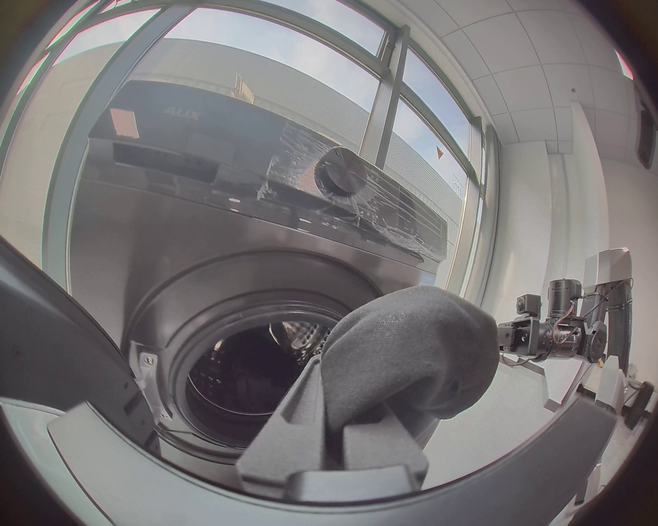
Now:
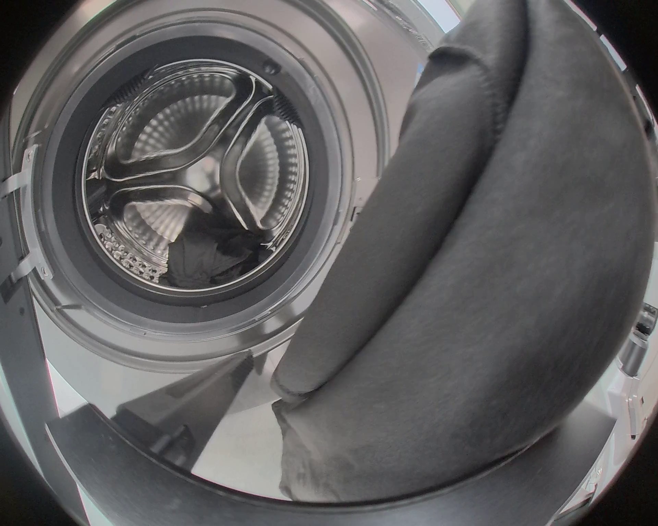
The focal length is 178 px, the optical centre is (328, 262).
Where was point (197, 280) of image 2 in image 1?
[258, 407]
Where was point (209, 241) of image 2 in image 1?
[265, 378]
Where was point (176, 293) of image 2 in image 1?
[246, 416]
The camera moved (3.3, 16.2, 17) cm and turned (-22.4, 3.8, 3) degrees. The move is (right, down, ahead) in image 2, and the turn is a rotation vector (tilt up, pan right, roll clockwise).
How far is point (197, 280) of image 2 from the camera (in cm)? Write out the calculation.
Match in image 1: (258, 407)
Lens distortion: too large to triangulate
Estimated depth: about 23.1 cm
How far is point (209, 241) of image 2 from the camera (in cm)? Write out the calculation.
Match in image 1: (265, 378)
Lens distortion: too large to triangulate
Estimated depth: about 26.4 cm
